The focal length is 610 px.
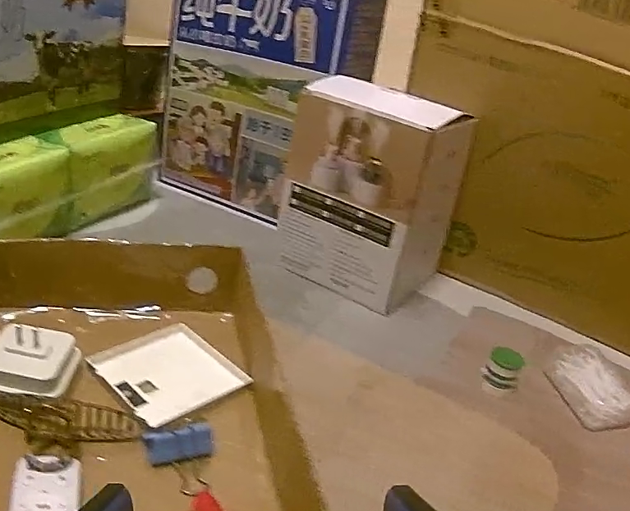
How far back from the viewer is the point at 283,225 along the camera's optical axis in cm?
59.2

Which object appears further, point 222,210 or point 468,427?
point 222,210

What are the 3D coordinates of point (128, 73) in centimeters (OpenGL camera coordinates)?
(-22.6, 23.3, -71.8)

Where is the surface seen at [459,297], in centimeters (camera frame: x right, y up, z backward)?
(14.9, -4.0, -62.1)

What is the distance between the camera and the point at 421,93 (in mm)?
614

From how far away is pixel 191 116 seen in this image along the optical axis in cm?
69.8

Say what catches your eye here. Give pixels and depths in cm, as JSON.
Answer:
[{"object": "white product box", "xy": [372, 189], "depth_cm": 52.8}, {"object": "big cardboard box", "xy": [623, 157], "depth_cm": 53.2}, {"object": "white power strip", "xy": [45, 489], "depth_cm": 29.7}, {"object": "white flat square box", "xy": [168, 374], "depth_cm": 42.4}, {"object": "shallow cardboard tray", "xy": [273, 398], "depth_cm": 36.8}, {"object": "blue binder clip", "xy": [179, 444], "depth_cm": 35.0}]

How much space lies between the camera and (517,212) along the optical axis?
604 millimetres

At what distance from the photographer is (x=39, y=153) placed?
1.748ft

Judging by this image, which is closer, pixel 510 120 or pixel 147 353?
pixel 147 353

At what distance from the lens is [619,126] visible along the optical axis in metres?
0.525

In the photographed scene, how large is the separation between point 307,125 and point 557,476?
35.9 cm

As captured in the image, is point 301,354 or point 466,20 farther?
point 466,20

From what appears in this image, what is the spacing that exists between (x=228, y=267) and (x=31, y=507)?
0.258m

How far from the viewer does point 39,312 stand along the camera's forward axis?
461 mm

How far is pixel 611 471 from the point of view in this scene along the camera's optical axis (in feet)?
1.390

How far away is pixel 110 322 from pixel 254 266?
17.1 cm

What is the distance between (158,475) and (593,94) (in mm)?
497
